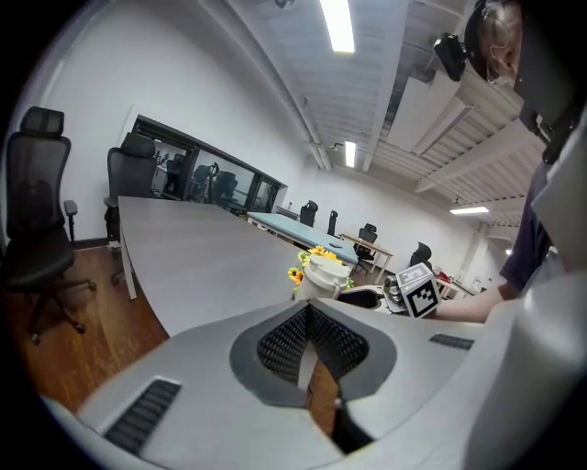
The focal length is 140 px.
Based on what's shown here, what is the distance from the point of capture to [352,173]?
404.6cm

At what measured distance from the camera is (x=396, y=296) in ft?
0.660

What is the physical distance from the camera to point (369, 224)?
3.501m

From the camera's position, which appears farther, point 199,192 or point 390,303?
point 199,192

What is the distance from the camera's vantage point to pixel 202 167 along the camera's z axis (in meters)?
1.743

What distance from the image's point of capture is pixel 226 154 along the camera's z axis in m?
1.790

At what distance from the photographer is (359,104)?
5.716ft

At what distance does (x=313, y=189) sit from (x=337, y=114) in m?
2.414

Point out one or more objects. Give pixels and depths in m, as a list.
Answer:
- cup (323, 275): 0.232 m

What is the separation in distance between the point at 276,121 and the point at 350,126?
1547 mm

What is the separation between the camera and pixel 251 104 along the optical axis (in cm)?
165.2

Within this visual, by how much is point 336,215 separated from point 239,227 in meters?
2.755

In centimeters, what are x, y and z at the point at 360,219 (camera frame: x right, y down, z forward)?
(167.3, -26.5, 404.9)

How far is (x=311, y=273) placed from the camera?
239 mm

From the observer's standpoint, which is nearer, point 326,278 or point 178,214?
point 326,278

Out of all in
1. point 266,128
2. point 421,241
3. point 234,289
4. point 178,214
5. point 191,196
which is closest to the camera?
point 234,289

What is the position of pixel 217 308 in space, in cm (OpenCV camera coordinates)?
(-20.2, 18.4, 25.8)

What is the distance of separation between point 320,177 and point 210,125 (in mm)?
3490
